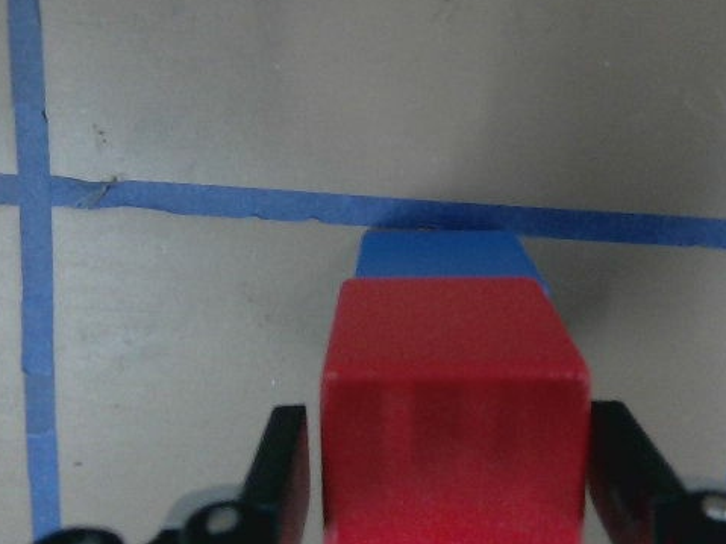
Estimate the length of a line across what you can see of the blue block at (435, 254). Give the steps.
Physical size ≈ 4.9 cm
Edges: (360, 249), (530, 261)
Size in the image = √((530 − 360)² + (261 − 249)²) = 170 px
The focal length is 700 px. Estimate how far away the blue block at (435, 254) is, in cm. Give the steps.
Distance = focal length × physical size / size in the image = 700 × 4.9 / 170 = 20.2 cm
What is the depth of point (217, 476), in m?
0.240
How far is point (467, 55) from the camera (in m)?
0.210
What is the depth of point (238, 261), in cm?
22.4
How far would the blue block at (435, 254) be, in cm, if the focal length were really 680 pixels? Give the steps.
Distance = focal length × physical size / size in the image = 680 × 4.9 / 170 = 19.6 cm
